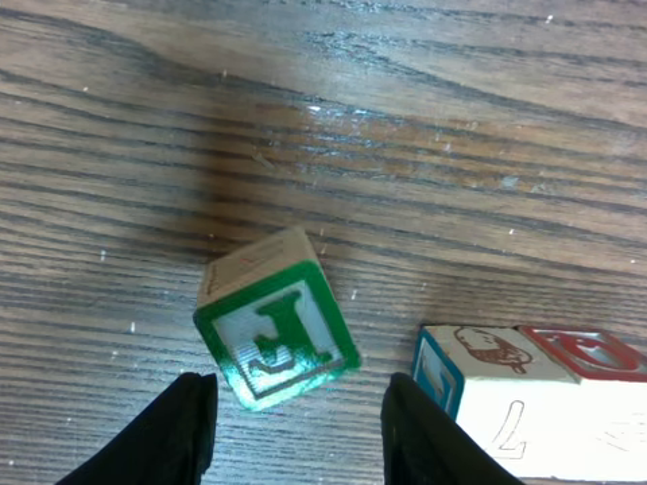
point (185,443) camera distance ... 3.1 in
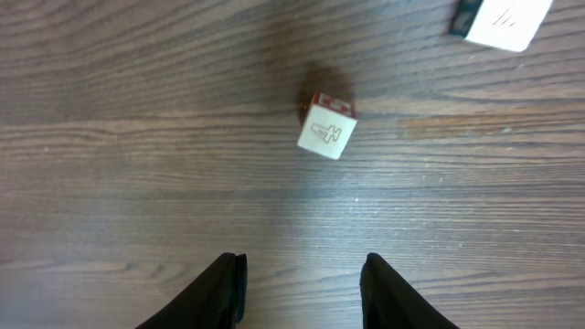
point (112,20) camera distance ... 7.9 in
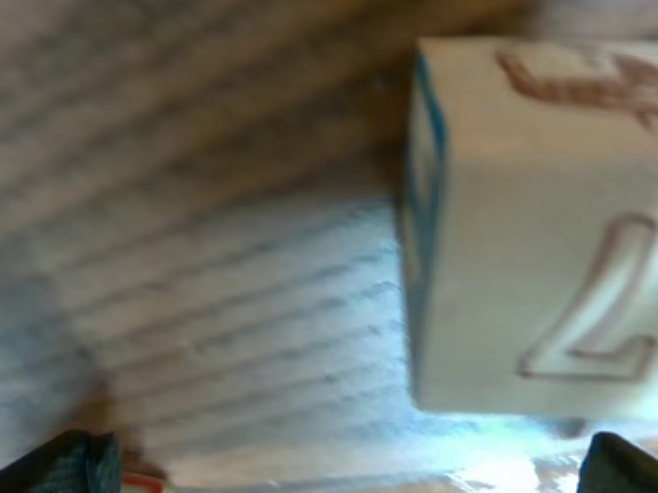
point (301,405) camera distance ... 3.9 in
